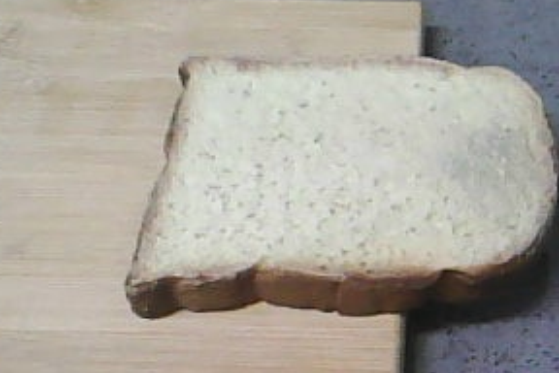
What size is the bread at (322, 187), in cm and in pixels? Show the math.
Physical size ≈ 13.6 cm
Edges: (154, 187), (556, 187)
Size in the image = 556 − 154 = 402 px
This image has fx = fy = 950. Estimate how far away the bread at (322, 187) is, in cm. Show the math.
Depth = focal length × physical size ÷ size in the image = 950 × 13.6 ÷ 402 = 32.1 cm
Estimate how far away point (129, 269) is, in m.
0.326
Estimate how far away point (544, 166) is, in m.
0.326
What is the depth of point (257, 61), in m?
0.362
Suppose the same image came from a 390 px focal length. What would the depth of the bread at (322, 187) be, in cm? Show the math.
Depth = focal length × physical size ÷ size in the image = 390 × 13.6 ÷ 402 = 13.2 cm
